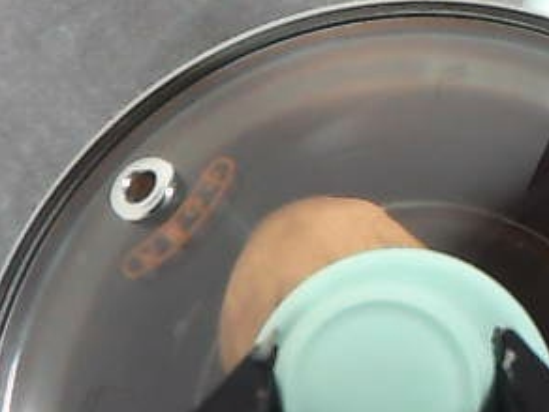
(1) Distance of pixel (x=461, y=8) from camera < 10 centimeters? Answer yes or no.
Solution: No
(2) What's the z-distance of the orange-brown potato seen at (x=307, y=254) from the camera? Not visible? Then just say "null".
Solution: 16.3 centimeters
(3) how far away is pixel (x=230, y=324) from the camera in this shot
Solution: 16.6 centimeters
